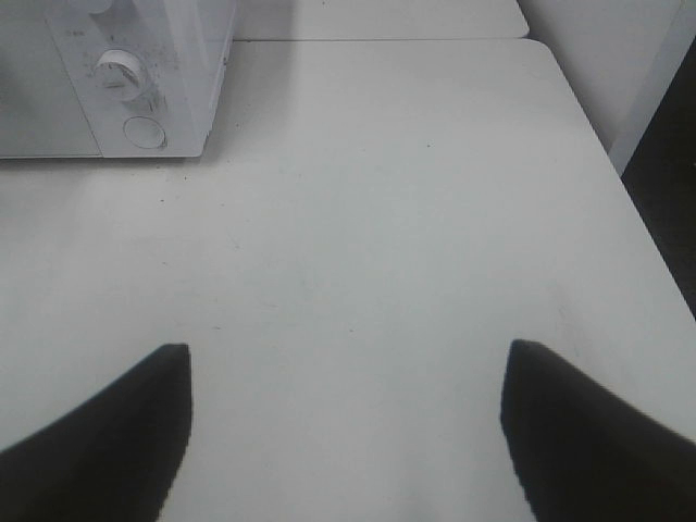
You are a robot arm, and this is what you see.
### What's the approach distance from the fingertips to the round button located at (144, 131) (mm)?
In the pointing direction, the distance still to close between the jaws and the round button located at (144, 131) is 395 mm.

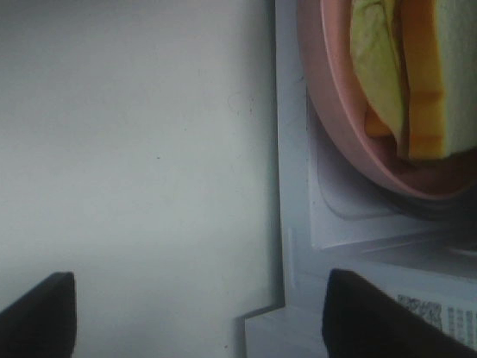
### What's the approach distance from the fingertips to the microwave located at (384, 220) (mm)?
In the pointing direction, the distance still to close between the jaws and the microwave located at (384, 220) is 167 mm.

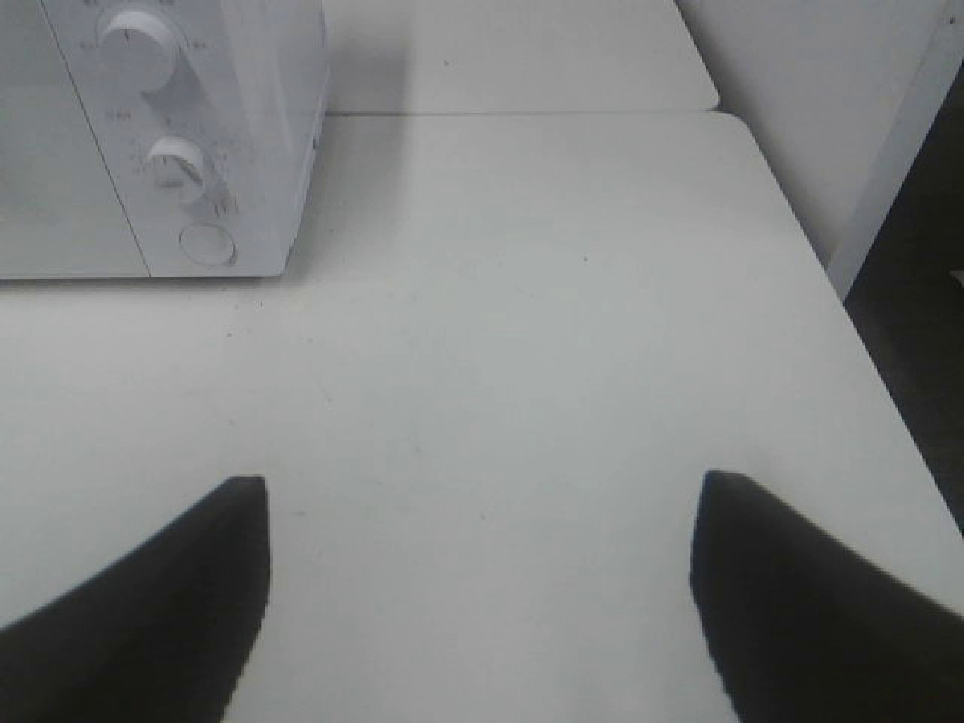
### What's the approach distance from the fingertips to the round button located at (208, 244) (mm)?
In the pointing direction, the distance still to close between the jaws and the round button located at (208, 244) is 400 mm.

